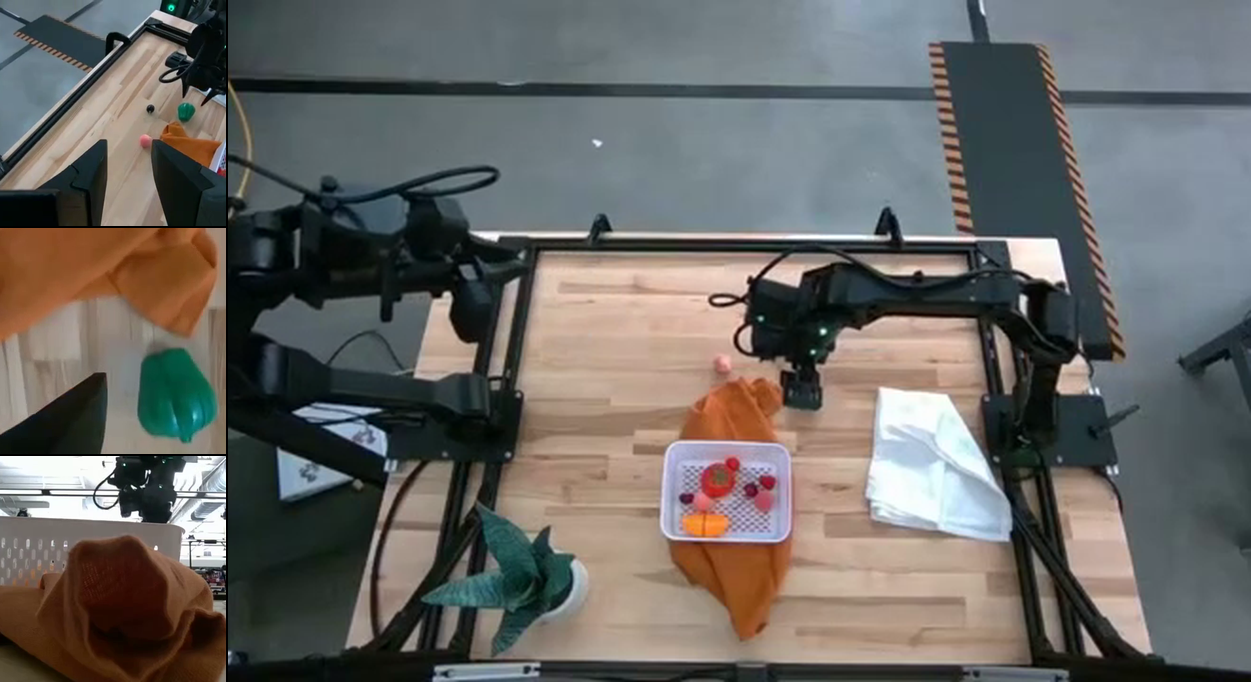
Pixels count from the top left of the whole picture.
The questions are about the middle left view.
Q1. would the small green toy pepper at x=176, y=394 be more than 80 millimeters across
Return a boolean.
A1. False

